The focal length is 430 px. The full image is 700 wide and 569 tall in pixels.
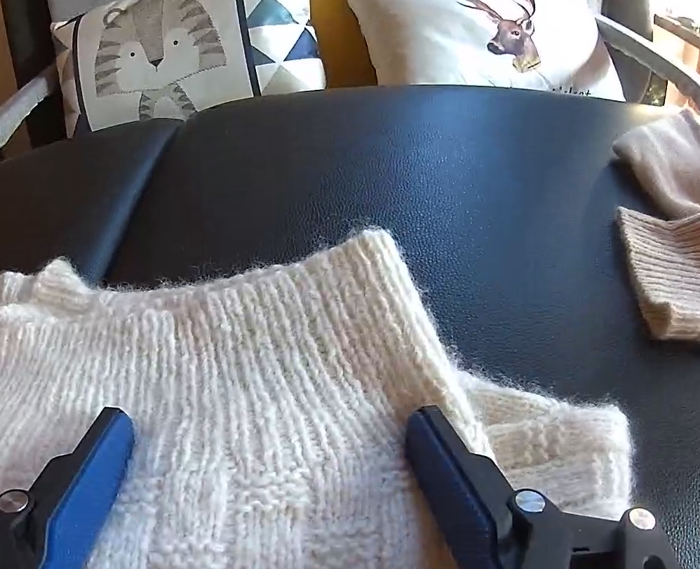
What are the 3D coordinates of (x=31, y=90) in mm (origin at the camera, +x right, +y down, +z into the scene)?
(-585, -386, 594)

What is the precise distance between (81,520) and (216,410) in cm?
5.2

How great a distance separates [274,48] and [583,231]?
23.89 inches

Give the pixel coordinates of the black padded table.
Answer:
[415,182]

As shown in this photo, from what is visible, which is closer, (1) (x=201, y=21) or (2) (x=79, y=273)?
(2) (x=79, y=273)

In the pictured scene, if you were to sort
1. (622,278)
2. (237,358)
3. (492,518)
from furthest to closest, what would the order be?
(622,278), (237,358), (492,518)

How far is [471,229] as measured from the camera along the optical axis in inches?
8.45

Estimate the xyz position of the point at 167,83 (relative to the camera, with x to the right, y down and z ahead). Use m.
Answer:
(-0.298, -0.350, 0.632)

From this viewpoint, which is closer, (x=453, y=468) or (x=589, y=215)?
(x=453, y=468)

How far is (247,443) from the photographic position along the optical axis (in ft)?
0.341

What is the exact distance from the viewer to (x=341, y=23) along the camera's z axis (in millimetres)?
697

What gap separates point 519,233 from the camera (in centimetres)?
21.1

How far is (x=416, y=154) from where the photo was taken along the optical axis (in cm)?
26.3

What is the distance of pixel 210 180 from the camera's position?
25.8cm

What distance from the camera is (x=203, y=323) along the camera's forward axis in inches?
5.23

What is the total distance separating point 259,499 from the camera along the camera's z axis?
3.63 inches

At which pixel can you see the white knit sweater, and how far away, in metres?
(219, 435), 0.105 metres

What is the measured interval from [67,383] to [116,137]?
0.911 ft

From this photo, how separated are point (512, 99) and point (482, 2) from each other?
449 mm
